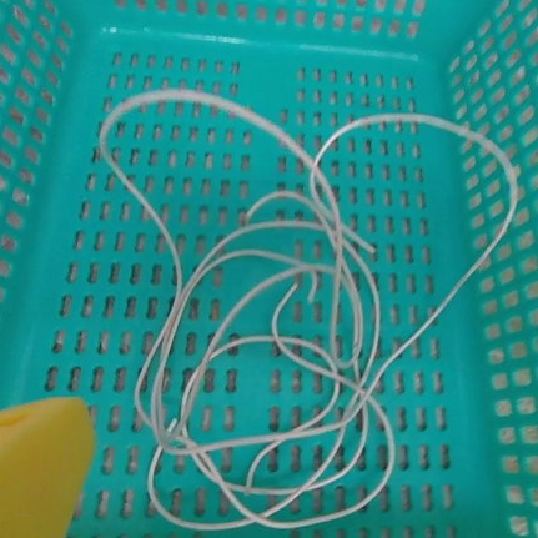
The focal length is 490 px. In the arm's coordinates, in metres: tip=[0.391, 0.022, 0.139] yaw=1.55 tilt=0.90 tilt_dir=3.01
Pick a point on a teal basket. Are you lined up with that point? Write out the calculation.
Teal basket: pixel (514, 41)
Spot straight below the gripper: (295, 453)
Offset right in the image ≈ 0.090 m
Offset up in the image ≈ 0.168 m
Image right, in the arm's axes = (cos(yaw), sin(yaw)) = (cos(1.55), sin(1.55)) = (0.021, 1.000)
Image up, in the arm's axes = (-sin(yaw), cos(yaw)) = (-1.000, 0.021)
Move = offset right · image right + offset up · image up = 0.090 · (0.021, 1.000) + 0.168 · (-1.000, 0.021) = (-0.166, 0.094) m
New position = tip + move = (0.391, 0.022) + (-0.166, 0.094) = (0.225, 0.116) m
Distance to move = √((-0.166)² + 0.094²) = 0.191 m
Lined up (within 0.02 m)? 0.191 ≥ 0.02, so no
